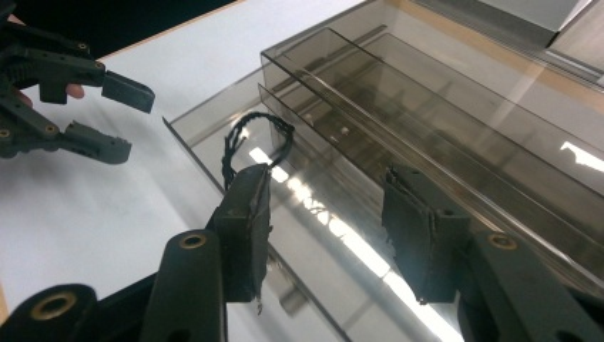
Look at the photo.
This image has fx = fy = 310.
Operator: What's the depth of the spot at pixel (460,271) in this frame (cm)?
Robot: 7 cm
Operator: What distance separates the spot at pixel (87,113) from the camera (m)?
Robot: 0.32 m
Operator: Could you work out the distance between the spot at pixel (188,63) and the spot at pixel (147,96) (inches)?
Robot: 5 in
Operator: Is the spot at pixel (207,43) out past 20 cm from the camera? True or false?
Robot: True
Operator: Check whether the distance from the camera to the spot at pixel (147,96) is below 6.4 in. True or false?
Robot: False
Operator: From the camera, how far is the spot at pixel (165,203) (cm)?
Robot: 26 cm
